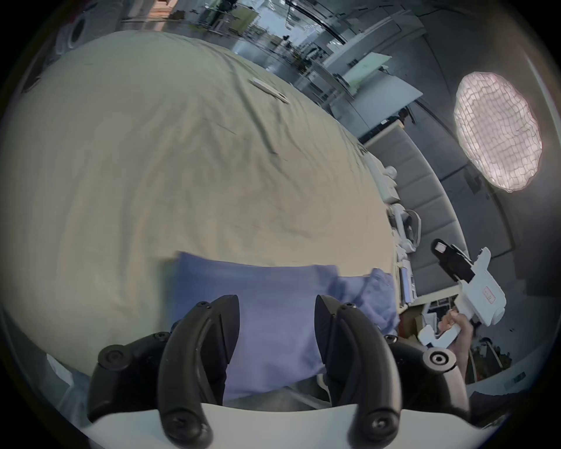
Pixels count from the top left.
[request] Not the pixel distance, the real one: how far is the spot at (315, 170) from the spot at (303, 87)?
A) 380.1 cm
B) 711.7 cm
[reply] A
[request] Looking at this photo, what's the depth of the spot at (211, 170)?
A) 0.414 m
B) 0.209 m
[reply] B
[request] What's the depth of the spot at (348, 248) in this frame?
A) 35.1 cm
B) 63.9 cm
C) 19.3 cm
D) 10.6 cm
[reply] A
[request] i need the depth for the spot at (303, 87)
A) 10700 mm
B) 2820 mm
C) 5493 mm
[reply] B
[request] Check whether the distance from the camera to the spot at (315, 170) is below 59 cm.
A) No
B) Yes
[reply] B
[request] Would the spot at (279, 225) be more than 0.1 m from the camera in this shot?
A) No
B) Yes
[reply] B
